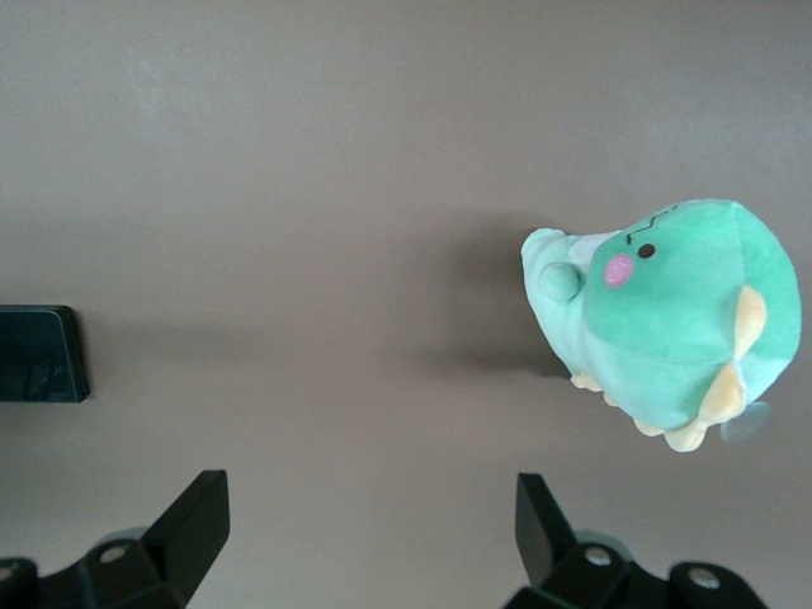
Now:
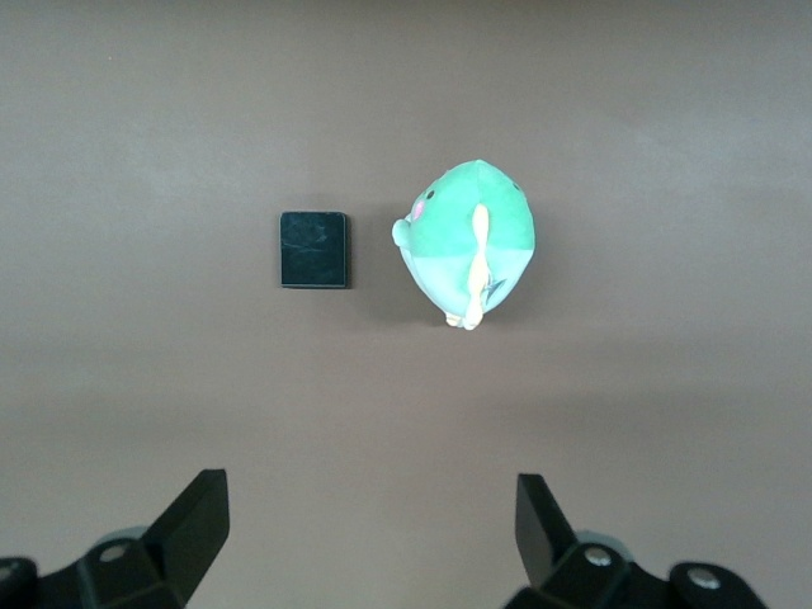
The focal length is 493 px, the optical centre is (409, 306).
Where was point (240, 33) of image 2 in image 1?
out of view
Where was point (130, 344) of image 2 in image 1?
[138, 368]
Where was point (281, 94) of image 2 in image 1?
[371, 37]
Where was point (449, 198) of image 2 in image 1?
[690, 268]
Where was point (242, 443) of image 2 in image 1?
[281, 496]
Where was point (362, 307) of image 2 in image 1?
[453, 345]
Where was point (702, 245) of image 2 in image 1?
out of view
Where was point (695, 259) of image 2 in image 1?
out of view
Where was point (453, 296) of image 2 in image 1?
[663, 412]
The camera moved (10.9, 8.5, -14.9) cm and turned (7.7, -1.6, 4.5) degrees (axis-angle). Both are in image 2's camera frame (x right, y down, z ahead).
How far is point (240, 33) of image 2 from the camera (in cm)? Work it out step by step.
Same point in image 1: out of view, so can't triangulate
Depth by eye ≈ 52.2 cm
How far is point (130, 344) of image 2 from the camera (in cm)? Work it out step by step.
Same point in image 1: (138, 368)
Lens distortion: small
Corrected for the turn = (138, 368) rotated by (-7.7, 1.6, -4.5) degrees = (156, 456)
Disparity in y = 456 − 344 = 112 px
Pixels from centre = 456 − 306 = 150 px
Depth = (focal length × move down − pixels from centre × move ahead) / disparity = (493 × 8.5 − 150 × (-14.9)) / 112 = (4190.5 − (-2235)) / 112 = 6425.5 / 112 = 57.4 cm
